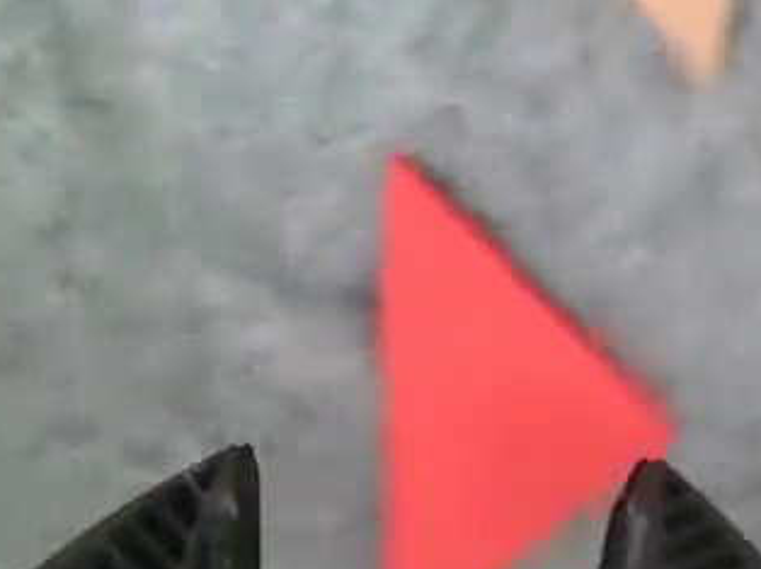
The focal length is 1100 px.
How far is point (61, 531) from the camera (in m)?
0.213
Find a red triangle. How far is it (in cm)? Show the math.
Pixel: (515, 422)
Opposite edges: (383, 403), (659, 405)
Apparent size = sqrt((659 - 383)**2 + (405 - 403)**2) = 276 px
Physical size ~ 4.9 cm
Depth = focal length * physical size / apparent size = 1100 * 4.9 / 276 = 19.5 cm
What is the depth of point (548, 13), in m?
0.167
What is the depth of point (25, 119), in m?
0.176
